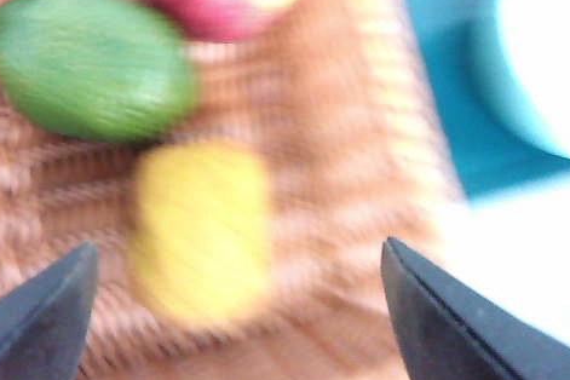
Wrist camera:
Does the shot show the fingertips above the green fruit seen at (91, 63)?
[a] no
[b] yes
[a] no
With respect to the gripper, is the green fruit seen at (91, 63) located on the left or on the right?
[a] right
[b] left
[b] left
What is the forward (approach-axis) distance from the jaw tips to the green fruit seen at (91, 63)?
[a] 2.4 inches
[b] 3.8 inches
[b] 3.8 inches
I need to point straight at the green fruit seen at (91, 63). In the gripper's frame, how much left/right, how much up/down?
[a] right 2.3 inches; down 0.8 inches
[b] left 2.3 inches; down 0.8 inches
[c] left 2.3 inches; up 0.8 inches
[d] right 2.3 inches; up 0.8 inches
[c] left 2.3 inches; up 0.8 inches
